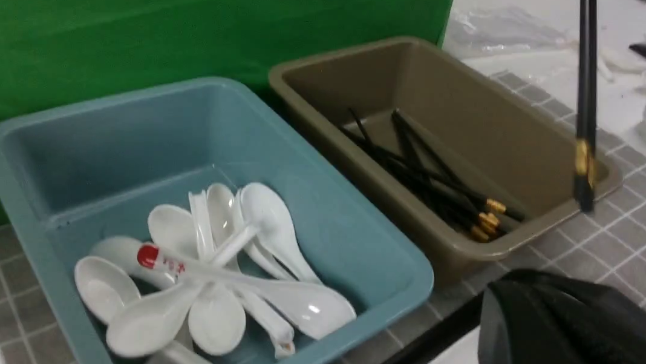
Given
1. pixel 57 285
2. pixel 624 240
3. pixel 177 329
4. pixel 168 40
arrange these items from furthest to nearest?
pixel 624 240, pixel 168 40, pixel 177 329, pixel 57 285

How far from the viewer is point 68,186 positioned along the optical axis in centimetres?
47.4

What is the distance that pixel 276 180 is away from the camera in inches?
19.29

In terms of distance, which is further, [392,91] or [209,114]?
[392,91]

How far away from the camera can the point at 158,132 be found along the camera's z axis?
50.6 centimetres

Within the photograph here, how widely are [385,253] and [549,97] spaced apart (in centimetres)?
50.7

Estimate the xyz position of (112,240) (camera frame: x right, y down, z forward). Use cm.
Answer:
(-16.9, 4.7, 44.1)

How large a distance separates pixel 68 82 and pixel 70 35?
0.04m

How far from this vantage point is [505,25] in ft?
3.06

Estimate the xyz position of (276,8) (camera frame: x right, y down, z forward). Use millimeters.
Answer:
(-45, -165, 519)

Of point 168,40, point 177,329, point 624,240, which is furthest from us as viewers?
point 624,240

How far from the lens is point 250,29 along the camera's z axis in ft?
1.70

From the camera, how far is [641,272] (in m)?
0.55

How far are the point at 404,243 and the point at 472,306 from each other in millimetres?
113

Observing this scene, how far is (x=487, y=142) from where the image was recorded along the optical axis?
0.61 metres

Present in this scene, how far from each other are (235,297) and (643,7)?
1.16m

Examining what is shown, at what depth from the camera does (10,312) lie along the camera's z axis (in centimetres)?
41.1

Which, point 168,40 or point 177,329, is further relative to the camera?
point 168,40

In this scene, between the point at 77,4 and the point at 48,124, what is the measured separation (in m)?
0.10

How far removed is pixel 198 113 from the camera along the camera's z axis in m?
0.52

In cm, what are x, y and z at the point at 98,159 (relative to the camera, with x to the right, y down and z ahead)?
(-19.8, -2.0, 48.3)

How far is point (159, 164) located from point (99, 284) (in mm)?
154
